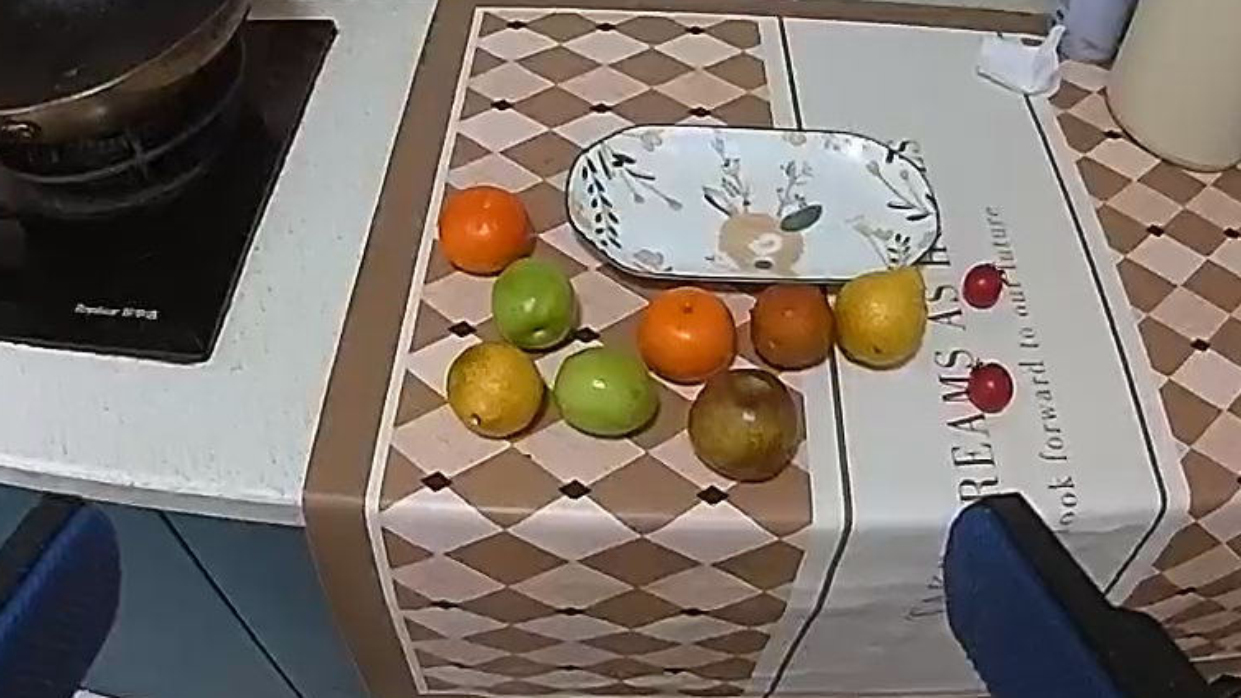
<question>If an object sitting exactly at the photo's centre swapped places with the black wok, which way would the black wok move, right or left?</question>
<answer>right</answer>
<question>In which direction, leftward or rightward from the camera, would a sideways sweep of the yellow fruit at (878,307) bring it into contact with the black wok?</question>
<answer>leftward</answer>
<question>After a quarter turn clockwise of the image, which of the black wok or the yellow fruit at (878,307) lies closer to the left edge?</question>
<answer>the yellow fruit</answer>
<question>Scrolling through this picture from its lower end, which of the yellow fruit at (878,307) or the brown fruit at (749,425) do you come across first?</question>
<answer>the brown fruit</answer>
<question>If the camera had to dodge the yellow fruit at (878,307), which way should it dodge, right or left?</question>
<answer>left</answer>
